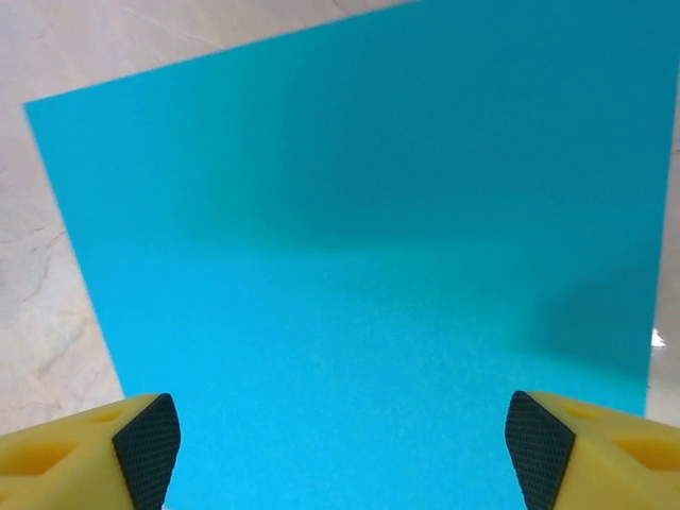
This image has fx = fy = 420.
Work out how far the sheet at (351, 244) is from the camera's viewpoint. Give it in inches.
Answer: I'd estimate 4.6 in.
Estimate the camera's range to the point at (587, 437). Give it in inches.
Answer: The depth is 2.6 in.
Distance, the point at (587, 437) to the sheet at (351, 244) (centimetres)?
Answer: About 6.9 cm.
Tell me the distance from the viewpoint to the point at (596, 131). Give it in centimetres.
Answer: I'd say 8.6 cm.
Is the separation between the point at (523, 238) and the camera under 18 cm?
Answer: yes
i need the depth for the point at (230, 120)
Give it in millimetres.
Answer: I'd estimate 118 mm.
